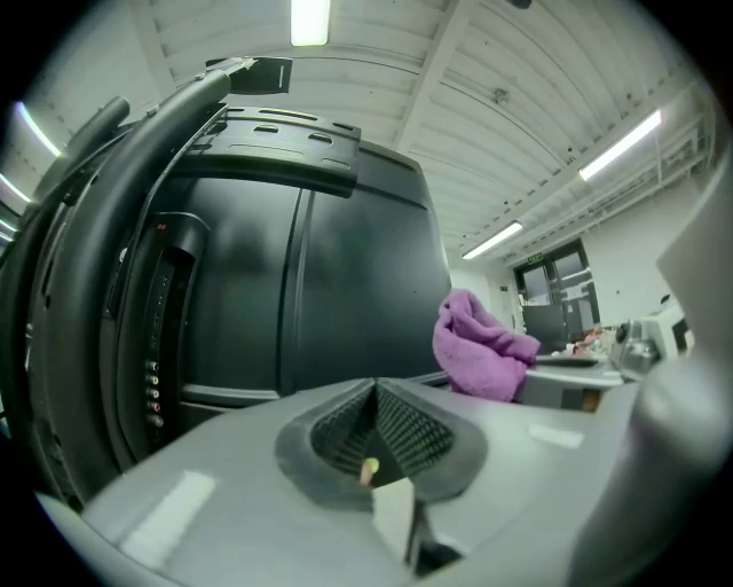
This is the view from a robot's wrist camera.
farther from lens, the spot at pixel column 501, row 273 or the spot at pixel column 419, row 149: The spot at pixel column 501, row 273.
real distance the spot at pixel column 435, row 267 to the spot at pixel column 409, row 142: 1514mm.
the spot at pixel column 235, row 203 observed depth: 191mm.
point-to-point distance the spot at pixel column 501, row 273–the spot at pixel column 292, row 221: 4533mm.
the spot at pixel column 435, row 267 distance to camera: 294mm.
